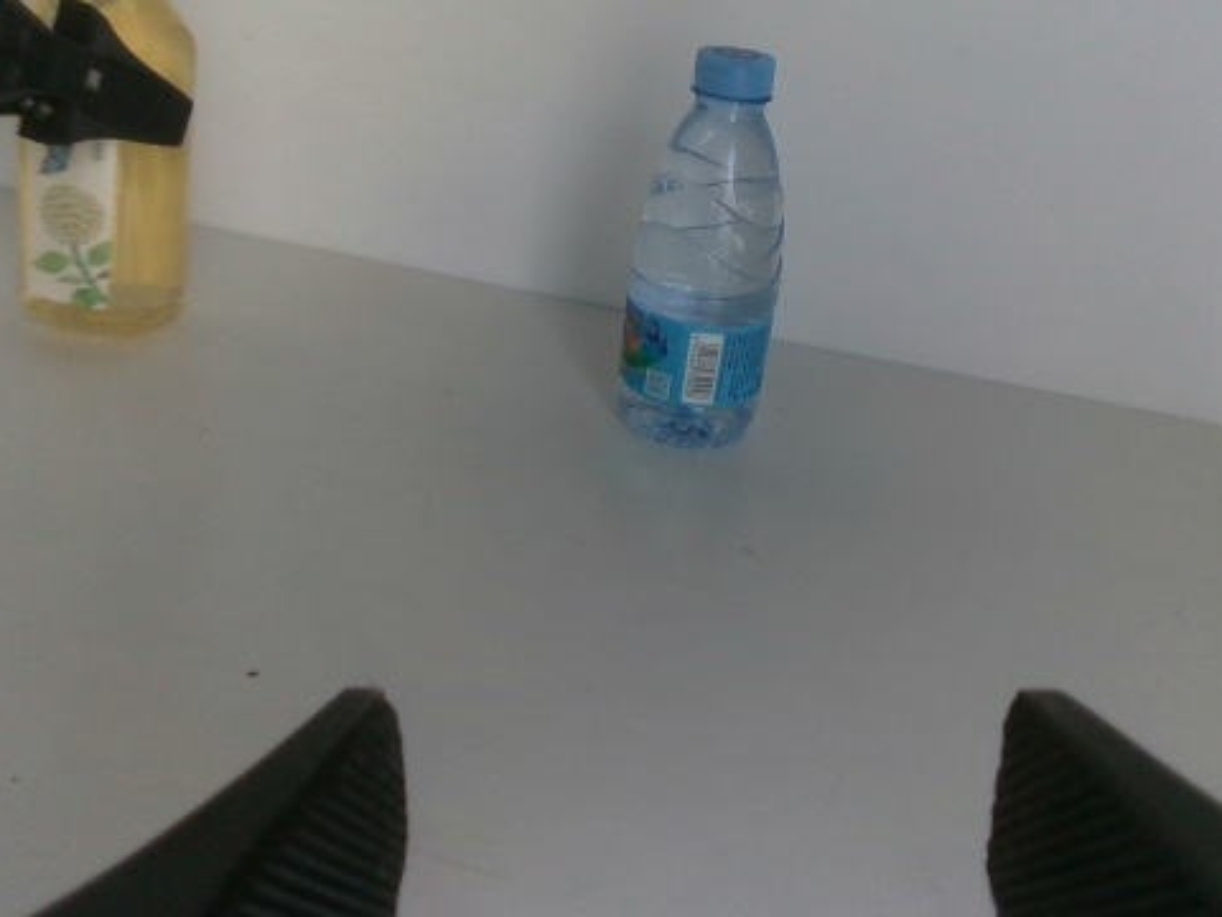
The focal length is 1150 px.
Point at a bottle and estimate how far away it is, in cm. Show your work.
Pixel: (706, 271)
Edge pixels: (638, 238), (779, 256)
Size in the image = sqrt((779 - 638)^2 + (256 - 238)^2) = 142 px
True size: about 6.1 cm
Distance from the camera = focal length * true size / size in the image = 1150 * 6.1 / 142 = 49.4 cm
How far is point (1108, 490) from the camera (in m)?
0.547
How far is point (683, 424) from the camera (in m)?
0.512
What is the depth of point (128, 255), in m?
0.527
